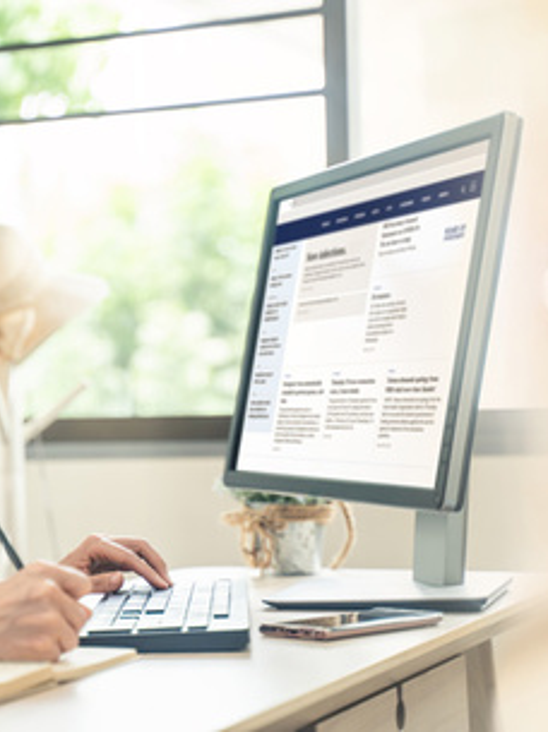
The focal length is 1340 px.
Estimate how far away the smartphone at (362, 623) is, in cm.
107.7
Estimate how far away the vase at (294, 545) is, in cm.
152.3
